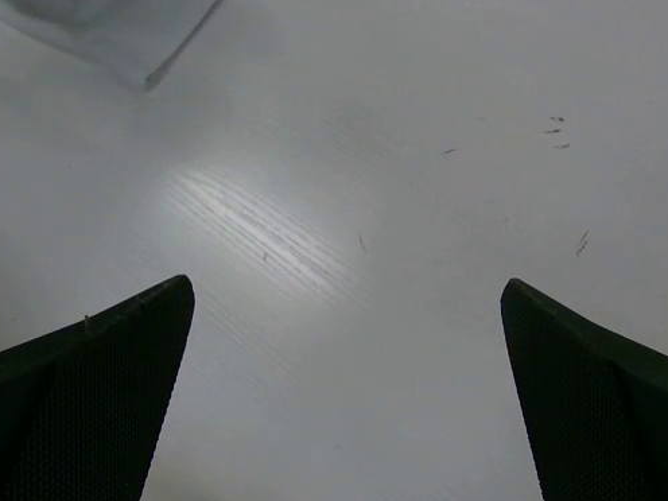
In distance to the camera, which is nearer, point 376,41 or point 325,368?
point 325,368

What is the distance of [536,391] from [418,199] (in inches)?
11.00

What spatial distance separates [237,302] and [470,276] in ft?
0.549

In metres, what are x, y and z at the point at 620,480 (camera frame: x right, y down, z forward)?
(0.044, 0.035, 0.080)

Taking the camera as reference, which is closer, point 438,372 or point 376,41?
point 438,372

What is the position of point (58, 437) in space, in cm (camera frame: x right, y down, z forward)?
(-4.5, 3.0, 9.0)

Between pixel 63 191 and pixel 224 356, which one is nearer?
pixel 224 356

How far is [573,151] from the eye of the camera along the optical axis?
1.255ft

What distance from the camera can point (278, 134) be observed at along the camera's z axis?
408 millimetres

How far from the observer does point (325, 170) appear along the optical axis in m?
0.399

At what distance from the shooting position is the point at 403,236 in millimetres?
383

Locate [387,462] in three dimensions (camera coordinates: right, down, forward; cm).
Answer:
(3.6, 14.0, 35.5)

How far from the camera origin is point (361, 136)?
401mm

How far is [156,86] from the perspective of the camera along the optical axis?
0.426 m

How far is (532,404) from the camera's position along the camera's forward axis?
12.1cm

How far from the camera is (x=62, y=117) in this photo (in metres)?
0.429

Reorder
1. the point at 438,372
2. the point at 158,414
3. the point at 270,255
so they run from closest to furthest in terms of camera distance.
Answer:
1. the point at 158,414
2. the point at 438,372
3. the point at 270,255

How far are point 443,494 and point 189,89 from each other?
35.1 centimetres

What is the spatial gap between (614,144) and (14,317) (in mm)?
464

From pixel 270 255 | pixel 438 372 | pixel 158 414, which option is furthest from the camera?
pixel 270 255

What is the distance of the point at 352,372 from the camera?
36.9 cm

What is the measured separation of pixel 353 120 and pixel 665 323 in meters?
0.268

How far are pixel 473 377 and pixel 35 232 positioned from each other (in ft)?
1.119
